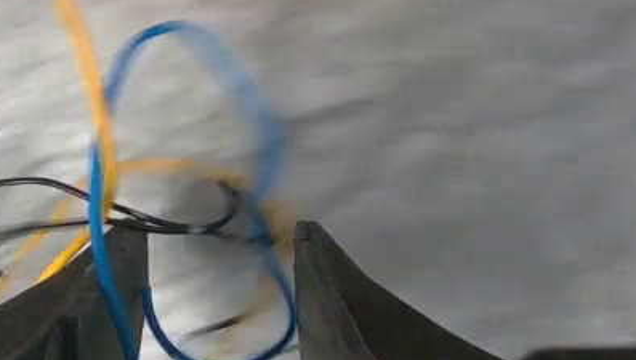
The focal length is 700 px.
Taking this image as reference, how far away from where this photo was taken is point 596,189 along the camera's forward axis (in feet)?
0.53

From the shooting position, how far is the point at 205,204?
16.2 cm

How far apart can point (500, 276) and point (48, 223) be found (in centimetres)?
10.7

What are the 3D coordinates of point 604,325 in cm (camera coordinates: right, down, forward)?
(6.6, 3.3, 17.0)

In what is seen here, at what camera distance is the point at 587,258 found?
6.54 inches

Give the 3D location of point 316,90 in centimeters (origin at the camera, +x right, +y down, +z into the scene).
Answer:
(-0.1, -2.0, 15.6)

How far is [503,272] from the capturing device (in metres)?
0.17

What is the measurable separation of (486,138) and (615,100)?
0.03 m

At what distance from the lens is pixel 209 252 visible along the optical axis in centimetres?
16.4

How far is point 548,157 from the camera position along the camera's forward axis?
16.0cm

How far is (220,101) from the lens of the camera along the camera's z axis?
156 millimetres

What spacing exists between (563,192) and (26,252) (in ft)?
0.41

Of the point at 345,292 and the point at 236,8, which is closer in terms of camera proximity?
the point at 345,292

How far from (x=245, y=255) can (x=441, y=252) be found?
0.04 m

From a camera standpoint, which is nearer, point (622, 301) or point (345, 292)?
point (345, 292)

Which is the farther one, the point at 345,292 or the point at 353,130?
the point at 353,130

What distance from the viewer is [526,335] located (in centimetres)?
17.0

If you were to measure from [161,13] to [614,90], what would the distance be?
0.10 metres

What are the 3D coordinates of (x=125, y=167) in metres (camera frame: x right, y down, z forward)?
(-0.045, -0.003, 0.159)

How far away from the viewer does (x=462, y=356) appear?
0.08m
